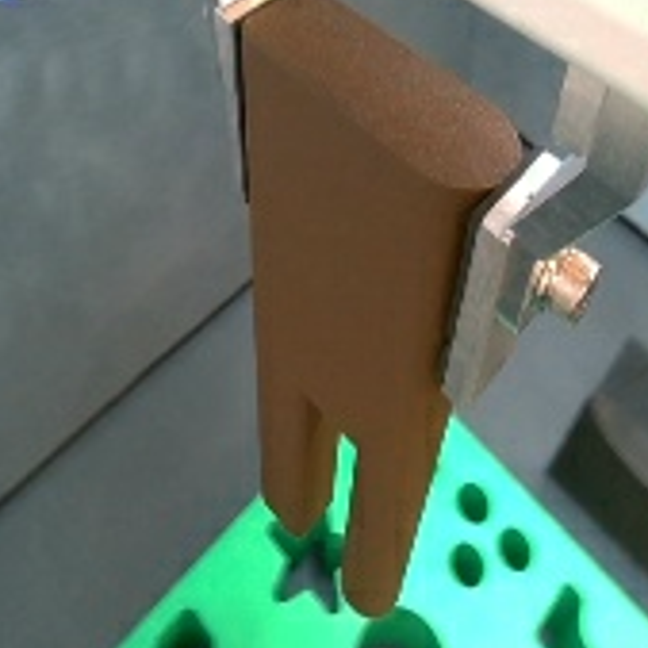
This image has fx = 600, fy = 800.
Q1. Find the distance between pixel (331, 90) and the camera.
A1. 5.2 inches

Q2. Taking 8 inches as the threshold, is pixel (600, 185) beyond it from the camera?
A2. nope

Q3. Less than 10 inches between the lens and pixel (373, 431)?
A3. yep

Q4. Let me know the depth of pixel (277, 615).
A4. 13.2 inches

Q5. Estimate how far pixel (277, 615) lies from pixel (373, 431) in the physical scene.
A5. 7.8 inches

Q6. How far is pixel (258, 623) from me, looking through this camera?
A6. 13.1 inches

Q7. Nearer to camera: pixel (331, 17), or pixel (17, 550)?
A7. pixel (331, 17)

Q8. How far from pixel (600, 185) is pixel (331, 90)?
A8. 2.2 inches

